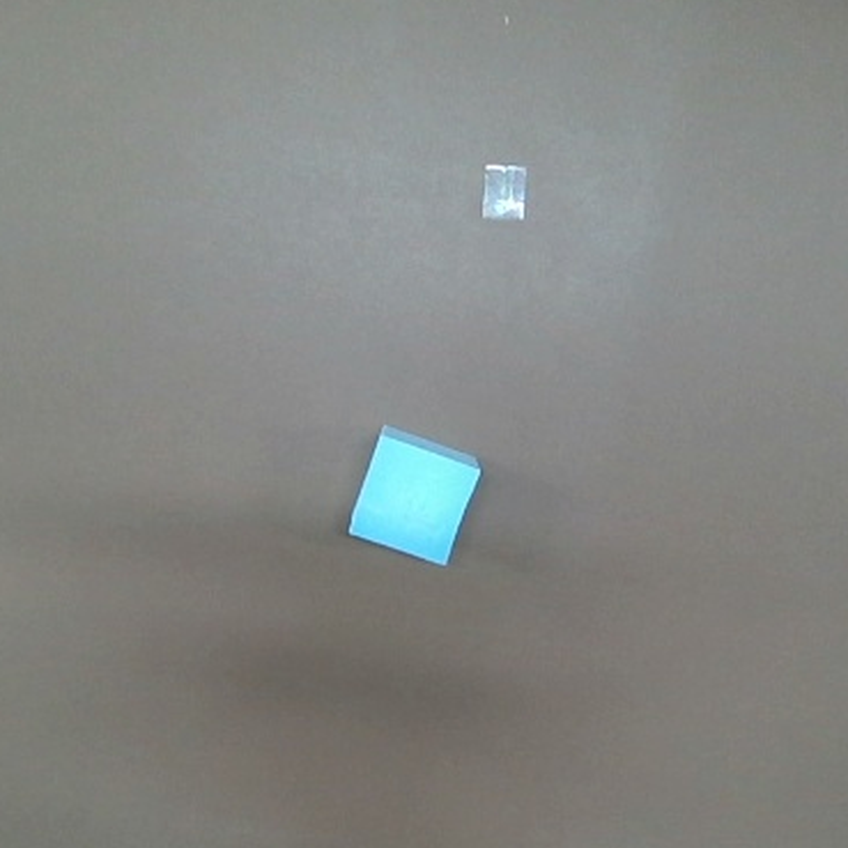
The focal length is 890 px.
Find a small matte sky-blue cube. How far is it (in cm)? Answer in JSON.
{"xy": [421, 479], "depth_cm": 52.3}
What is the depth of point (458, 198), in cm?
52.2
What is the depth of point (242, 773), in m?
0.617
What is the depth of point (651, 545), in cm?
57.4
